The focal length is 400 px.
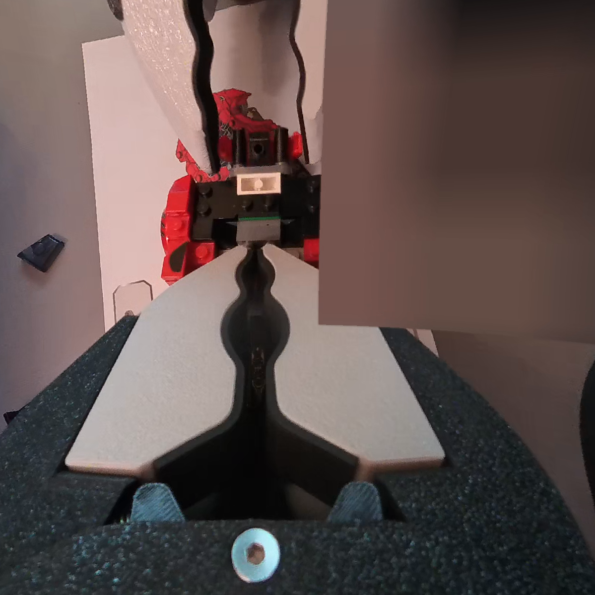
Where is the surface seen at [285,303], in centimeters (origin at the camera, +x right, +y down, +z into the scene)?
(-0.4, 0.1, 9.9)

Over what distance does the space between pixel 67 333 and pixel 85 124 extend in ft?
0.336

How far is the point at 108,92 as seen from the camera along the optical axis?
184 mm

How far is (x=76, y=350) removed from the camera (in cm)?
16.1

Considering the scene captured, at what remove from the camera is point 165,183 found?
174 millimetres

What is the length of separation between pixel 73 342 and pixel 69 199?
2.65 inches

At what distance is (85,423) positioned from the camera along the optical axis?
0.224 feet

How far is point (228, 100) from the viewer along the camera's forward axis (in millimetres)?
174

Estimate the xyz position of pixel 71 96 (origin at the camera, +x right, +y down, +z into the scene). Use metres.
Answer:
(-0.116, -0.102, 0.185)

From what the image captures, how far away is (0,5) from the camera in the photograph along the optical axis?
0.199 meters

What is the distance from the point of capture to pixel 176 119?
0.135m

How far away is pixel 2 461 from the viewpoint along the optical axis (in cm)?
6.2

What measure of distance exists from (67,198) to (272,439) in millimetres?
159

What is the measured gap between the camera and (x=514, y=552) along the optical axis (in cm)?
5.8

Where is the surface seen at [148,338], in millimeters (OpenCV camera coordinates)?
(-34, 9, 87)
